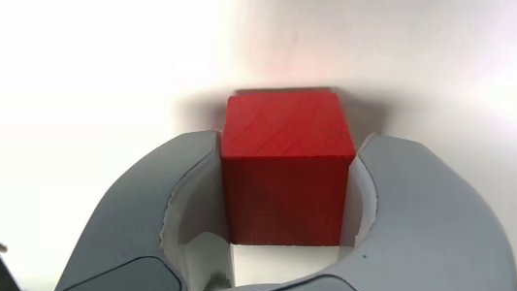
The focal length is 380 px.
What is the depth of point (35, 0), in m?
0.137
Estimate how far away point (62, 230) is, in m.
0.216
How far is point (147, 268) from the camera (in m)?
0.074
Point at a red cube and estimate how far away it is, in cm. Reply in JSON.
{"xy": [285, 166], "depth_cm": 10.9}
